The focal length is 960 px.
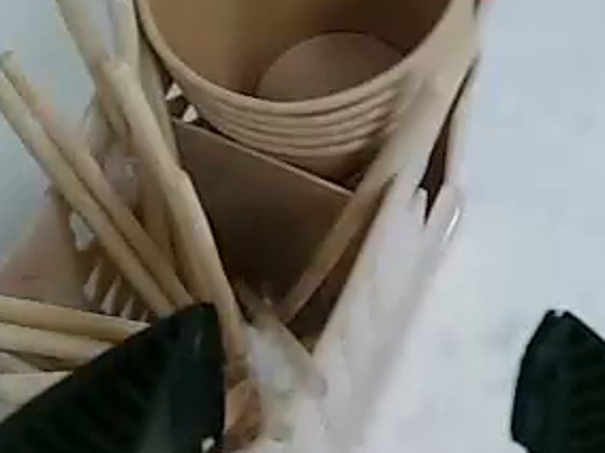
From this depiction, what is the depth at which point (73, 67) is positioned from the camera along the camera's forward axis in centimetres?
40.8

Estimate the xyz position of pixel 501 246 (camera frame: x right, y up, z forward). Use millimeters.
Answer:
(74, -7, 362)

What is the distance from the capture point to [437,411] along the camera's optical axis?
344 mm

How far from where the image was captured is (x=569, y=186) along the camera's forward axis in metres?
0.367

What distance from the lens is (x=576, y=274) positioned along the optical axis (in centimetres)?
35.6

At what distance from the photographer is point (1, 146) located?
1.304 ft

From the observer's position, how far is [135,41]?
8.68 inches

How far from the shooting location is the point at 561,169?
0.370m

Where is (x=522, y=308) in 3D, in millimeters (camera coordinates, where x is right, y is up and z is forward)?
(80, -30, 353)

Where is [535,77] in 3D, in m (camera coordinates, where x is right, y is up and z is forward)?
(0.093, 0.059, 0.383)

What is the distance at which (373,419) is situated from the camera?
13.61 inches

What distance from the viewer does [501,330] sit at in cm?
35.2
